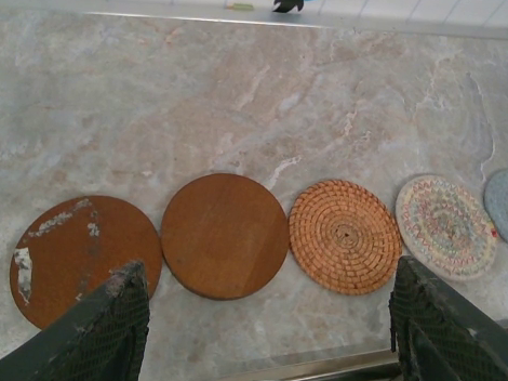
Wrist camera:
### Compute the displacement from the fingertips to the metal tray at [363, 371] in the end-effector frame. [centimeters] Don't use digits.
Right by seven centimetres, then down by twenty-four centimetres, then forward by thirteen centimetres.

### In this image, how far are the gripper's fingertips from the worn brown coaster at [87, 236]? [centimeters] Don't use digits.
Twenty-eight centimetres.

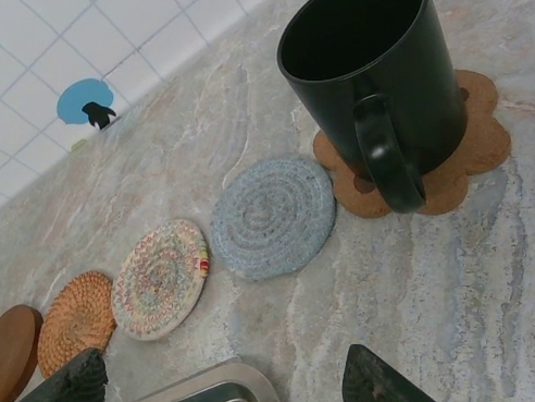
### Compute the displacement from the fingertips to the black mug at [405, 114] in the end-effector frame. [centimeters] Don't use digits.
Right by nine centimetres, then up by two centimetres, then forward by fifteen centimetres.

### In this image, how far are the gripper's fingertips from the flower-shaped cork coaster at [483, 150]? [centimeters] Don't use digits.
Twenty-three centimetres.

